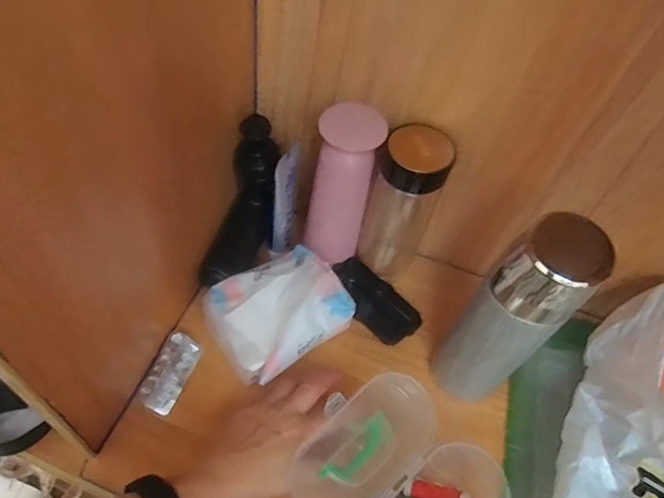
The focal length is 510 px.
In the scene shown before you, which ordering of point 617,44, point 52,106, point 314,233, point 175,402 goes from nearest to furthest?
point 52,106, point 617,44, point 175,402, point 314,233

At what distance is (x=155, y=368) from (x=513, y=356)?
33.9 cm

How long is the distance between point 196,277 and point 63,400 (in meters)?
0.215

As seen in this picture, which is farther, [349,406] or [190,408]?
[190,408]

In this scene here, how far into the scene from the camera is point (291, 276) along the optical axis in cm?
52.9

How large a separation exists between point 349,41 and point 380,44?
27 mm

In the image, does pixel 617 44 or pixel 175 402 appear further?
pixel 175 402

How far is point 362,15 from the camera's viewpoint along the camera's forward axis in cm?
45.0

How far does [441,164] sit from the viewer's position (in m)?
0.476

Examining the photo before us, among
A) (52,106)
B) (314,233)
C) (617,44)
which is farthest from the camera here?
(314,233)

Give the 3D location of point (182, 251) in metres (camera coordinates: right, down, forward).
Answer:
(-0.151, 0.004, 0.497)

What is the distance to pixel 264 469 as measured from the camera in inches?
15.59

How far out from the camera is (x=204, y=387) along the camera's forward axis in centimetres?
49.5

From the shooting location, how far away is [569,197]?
50.8 cm

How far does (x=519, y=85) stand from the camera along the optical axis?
45.1cm

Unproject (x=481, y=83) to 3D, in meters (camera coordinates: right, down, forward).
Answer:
(0.120, -0.133, 0.459)

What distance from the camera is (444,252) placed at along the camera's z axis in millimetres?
619

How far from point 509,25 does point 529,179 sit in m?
0.146

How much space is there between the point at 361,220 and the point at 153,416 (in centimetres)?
29.7

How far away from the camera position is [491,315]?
420 millimetres

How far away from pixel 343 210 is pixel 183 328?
0.213 meters

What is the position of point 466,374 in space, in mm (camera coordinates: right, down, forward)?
(124, 121, 484)

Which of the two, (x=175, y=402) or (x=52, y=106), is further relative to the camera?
(x=175, y=402)
